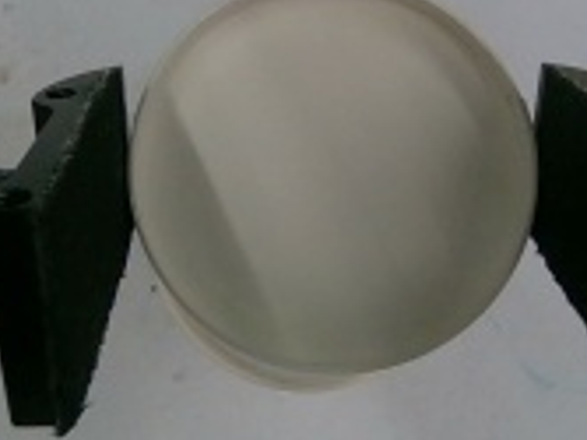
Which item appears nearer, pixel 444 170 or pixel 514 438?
pixel 444 170

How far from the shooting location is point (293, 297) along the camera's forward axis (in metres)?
0.101

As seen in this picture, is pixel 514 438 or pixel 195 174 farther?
pixel 514 438

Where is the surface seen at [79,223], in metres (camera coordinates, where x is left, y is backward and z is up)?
(0.024, -0.086, 0.000)

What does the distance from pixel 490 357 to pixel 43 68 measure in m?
0.197

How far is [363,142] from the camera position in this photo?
106mm

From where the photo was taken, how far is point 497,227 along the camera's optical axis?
0.104m

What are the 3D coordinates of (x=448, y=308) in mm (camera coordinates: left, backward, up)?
(-20, -102, -11)

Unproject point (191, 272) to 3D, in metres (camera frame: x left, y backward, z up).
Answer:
(0.013, -0.101, -0.007)

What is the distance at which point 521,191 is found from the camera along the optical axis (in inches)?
4.13

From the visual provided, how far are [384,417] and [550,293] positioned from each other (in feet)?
0.246

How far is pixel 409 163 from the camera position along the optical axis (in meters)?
0.105

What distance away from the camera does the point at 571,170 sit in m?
0.102

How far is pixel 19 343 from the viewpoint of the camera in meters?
0.080

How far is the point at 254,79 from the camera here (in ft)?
0.350

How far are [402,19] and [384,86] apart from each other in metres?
0.010

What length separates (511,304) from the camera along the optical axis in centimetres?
28.2

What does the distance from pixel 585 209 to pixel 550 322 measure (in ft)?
0.642

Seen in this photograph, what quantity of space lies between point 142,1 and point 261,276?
217mm
